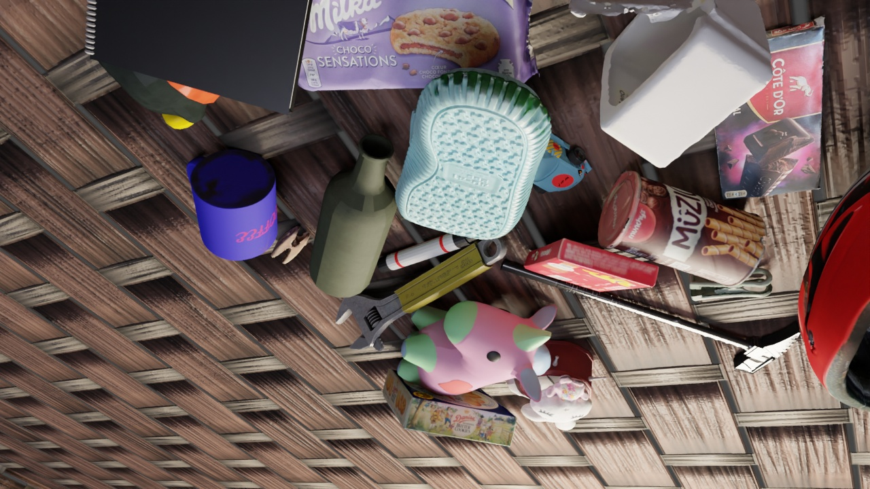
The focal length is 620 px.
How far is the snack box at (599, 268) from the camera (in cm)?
59.9
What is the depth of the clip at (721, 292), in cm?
62.3
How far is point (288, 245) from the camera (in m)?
0.712
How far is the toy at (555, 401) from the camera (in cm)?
76.6
